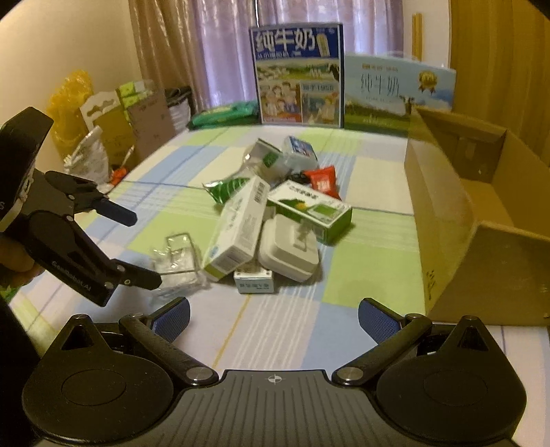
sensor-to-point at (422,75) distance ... 16.6 in
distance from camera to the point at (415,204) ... 13.4 in
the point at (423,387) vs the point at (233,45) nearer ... the point at (423,387)
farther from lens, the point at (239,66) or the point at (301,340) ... the point at (239,66)
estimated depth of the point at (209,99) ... 60.7 in
